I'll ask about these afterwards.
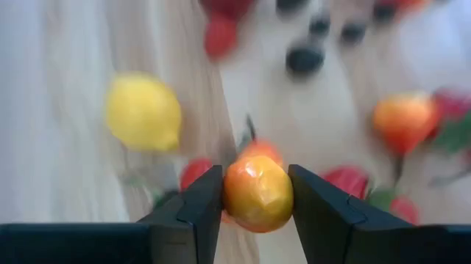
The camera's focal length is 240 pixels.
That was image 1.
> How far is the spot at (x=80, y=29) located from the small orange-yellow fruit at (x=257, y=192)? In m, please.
~0.198 m
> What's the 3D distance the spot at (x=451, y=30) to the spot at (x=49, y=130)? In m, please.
~0.308 m
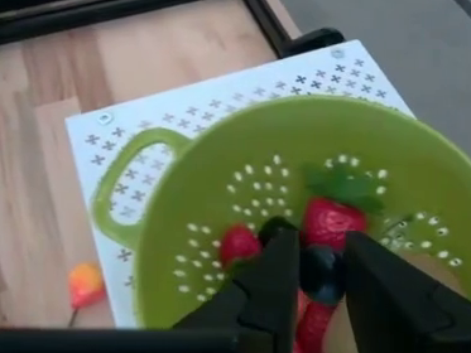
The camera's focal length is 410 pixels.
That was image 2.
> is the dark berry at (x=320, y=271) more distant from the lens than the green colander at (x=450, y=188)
Nope
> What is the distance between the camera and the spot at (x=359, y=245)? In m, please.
~0.092 m
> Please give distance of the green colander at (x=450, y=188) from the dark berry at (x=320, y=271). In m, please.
~0.112 m
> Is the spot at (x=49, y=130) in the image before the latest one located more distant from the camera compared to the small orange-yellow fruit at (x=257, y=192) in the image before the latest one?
Yep
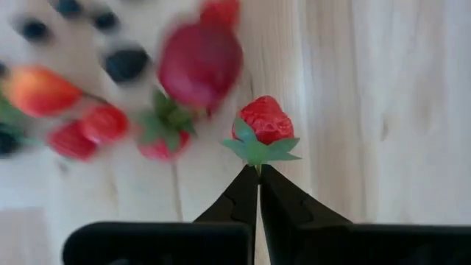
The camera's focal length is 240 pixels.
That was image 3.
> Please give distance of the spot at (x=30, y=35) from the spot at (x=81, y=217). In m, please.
~0.124 m
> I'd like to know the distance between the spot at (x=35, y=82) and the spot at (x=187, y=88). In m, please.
~0.093 m
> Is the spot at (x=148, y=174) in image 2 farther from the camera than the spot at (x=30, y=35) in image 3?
Yep
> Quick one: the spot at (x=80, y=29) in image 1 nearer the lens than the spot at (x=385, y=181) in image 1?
Nope
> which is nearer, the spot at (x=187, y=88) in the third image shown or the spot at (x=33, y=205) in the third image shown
The spot at (x=187, y=88) in the third image shown
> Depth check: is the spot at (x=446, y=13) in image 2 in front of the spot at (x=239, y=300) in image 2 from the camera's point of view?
Nope
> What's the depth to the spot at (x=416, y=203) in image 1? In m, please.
~0.154 m
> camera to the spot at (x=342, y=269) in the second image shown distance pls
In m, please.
~0.099 m
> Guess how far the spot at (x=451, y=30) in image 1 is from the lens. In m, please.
~0.177 m
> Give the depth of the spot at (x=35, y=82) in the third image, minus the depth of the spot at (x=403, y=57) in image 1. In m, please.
-0.038 m
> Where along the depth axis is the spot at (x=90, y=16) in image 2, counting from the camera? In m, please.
~0.508 m
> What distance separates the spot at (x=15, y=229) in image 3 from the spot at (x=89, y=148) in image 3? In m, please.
~0.086 m
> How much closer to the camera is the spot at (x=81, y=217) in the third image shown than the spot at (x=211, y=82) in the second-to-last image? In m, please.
0.122 m
